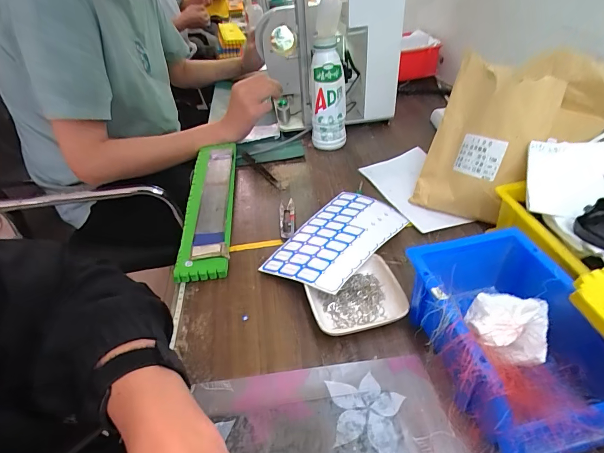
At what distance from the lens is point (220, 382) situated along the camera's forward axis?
33.5cm

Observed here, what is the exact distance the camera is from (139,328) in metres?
0.288

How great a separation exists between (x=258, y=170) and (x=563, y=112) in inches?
19.07

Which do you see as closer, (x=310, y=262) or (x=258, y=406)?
(x=258, y=406)

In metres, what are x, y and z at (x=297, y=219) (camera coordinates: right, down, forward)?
(-0.006, -0.010, 0.544)

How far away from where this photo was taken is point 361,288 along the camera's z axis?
16.24 inches

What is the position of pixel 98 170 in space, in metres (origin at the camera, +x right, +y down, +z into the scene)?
(-0.392, -0.108, 0.692)

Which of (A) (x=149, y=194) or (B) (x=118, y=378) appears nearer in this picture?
(B) (x=118, y=378)

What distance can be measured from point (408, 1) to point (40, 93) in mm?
933

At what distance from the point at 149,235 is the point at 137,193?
13.2cm

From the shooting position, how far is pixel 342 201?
550 millimetres

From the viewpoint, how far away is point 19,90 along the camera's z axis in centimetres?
66.5

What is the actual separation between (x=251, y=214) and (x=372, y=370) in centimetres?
31.7

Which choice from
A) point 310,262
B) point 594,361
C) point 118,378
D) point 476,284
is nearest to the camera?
point 118,378

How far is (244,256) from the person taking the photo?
1.610ft

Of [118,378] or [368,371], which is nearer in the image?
[118,378]

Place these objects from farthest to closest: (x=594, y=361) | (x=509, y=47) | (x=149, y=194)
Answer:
(x=149, y=194), (x=509, y=47), (x=594, y=361)

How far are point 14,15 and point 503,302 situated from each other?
810 mm

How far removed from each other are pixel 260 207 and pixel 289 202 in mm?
48

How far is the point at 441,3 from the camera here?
112.1 centimetres

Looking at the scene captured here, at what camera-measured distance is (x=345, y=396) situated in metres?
0.325

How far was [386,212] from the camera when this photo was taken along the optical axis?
520 millimetres

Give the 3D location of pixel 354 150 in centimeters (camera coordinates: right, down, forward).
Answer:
(10.6, -15.1, 71.8)
